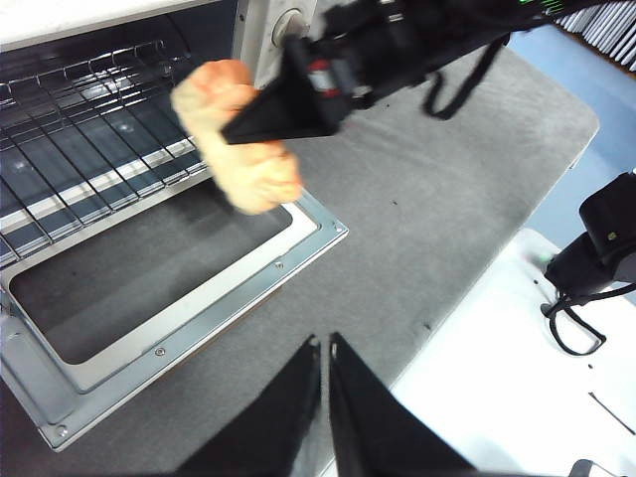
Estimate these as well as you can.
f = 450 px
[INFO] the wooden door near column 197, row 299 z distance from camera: not in the image
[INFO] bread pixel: column 248, row 173
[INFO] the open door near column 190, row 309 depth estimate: 0.35 m
